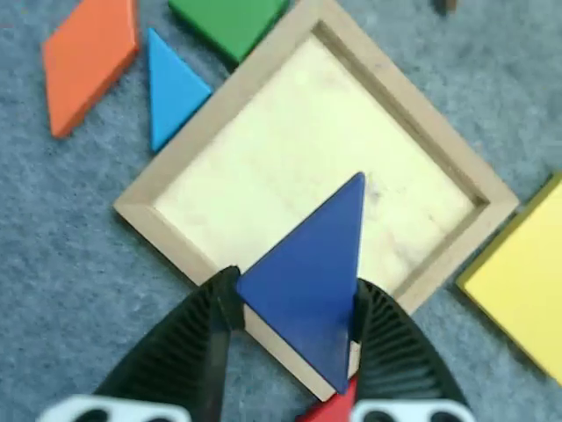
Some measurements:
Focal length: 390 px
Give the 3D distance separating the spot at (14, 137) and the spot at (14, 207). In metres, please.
It comes to 0.029 m.
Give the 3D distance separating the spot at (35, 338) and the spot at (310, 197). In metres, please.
It comes to 0.132 m.
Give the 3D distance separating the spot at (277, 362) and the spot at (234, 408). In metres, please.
It comes to 0.028 m.
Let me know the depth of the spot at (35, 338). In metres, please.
Around 0.169 m.
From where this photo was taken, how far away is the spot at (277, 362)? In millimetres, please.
Approximately 180 mm.
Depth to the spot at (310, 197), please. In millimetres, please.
About 171 mm from the camera.
